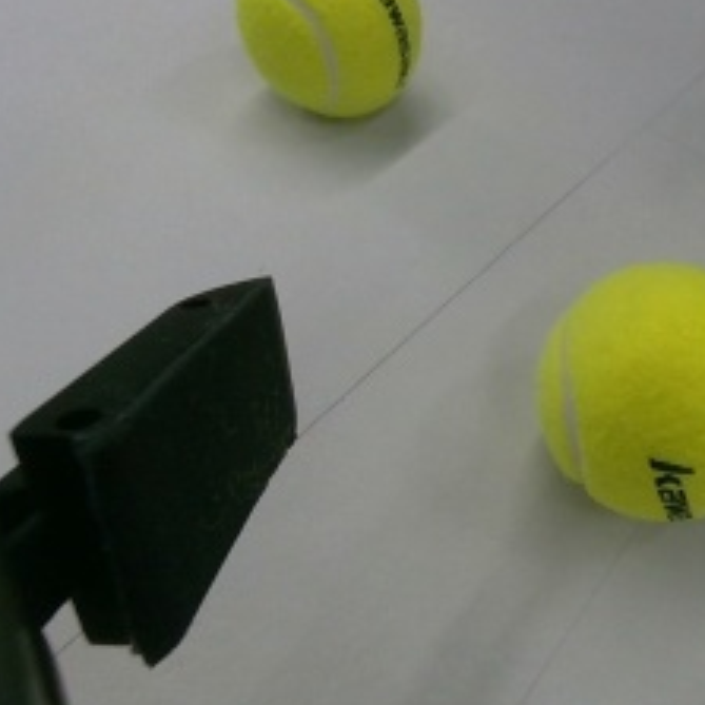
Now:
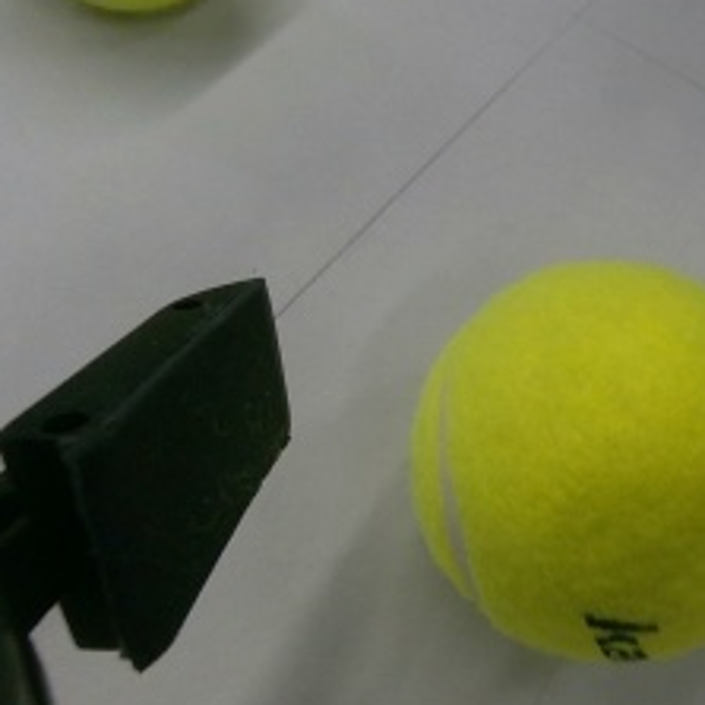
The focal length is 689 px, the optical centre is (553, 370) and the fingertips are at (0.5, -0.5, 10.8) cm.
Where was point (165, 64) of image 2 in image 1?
[356, 153]
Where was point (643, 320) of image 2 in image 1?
[687, 287]
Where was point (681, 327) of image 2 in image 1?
out of view
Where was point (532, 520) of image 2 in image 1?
[620, 395]
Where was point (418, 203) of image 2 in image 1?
[528, 249]
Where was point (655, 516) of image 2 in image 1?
[693, 391]
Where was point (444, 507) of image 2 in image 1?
[564, 398]
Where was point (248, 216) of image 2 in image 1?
[408, 255]
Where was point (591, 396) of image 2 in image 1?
[656, 324]
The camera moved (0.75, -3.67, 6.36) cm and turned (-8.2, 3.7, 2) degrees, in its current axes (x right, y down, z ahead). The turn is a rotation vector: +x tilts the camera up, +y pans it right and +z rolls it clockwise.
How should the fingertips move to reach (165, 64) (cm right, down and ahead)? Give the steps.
Same point in image 1: (356, 153)
Lens distortion: small
Corrected for the turn = (356, 153) rotated by (8.2, -3.7, -2) degrees = (284, 41)
Shift in x = 284 - 165 = 119 px
Pixels from centre = 284 - 553 = -269 px
Depth = (focal length * move right - pixels from centre * move ahead) / shift = (689 * 0.75 - (-269) * 6.36) / 119 = (516.75 - (-1710.84)) / 119 = 2227.59 / 119 = 18.7 cm
Right of the camera = (x - centre x) * depth / focal length = (165 - 553) * 18.7 / 689 = -10.5 cm
Down from the camera = (y - centre y) * depth / focal length = (64 - 370) * 18.7 / 689 = -8.3 cm
Offset = (right, down, depth) - fingertips = (-10.5, -8.3, 18.7) - (0.5, -0.5, 10.8) = (-11.0, -7.8, 7.9) cm
Between the fingers? no
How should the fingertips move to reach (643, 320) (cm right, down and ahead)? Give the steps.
Same point in image 1: (687, 287)
Lens distortion: small
Corrected for the turn = (687, 287) rotated by (8.2, -3.7, -2) degrees = (640, 182)
Shift in y = 182 - 320 = -138 px
Pixels from centre = 182 - 370 = -188 px
Depth = (focal length * move down - pixels from centre * move ahead) / shift = (689 * (-3.67) - (-188) * 6.36) / (-138) = (-2528.63 - (-1195.68)) / (-138) = -1332.95 / (-138) = 9.7 cm
Right of the camera = (x - centre x) * depth / focal length = (643 - 553) * 9.7 / 689 = 1.3 cm
Down from the camera = (y - centre y) * depth / focal length = (320 - 370) * 9.7 / 689 = -0.7 cm
Offset = (right, down, depth) - fingertips = (1.3, -0.7, 9.7) - (0.5, -0.5, 10.8) = (0.8, -0.2, -1.1) cm
Between the fingers? yes
